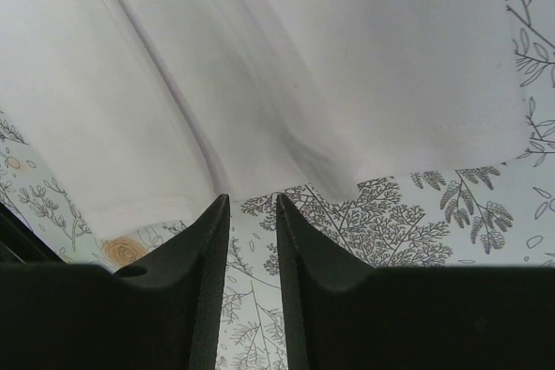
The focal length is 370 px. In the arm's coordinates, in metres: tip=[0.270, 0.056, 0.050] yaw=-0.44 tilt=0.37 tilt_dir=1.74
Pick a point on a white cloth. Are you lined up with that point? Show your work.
White cloth: at (46, 40)
Going straight down, the gripper lands at: (269, 148)
Error right in the picture ≈ -0.110 m
Error up in the picture ≈ 0.046 m
Picture right, in the arm's axes = (cos(yaw), sin(yaw)) = (cos(-0.44), sin(-0.44)) = (0.905, -0.426)
Picture up, in the arm's axes = (-sin(yaw), cos(yaw)) = (0.426, 0.905)
Move = error right * picture right + error up * picture up = -0.110 * (0.905, -0.426) + 0.046 * (0.426, 0.905) = (-0.080, 0.088) m
Target = tip + move = (0.270, 0.056) + (-0.080, 0.088) = (0.190, 0.144) m
Distance to move = sqrt((-0.080)^2 + 0.088^2) = 0.119 m
Lined up (within 0.02 m)? 0.119 >= 0.02, so no
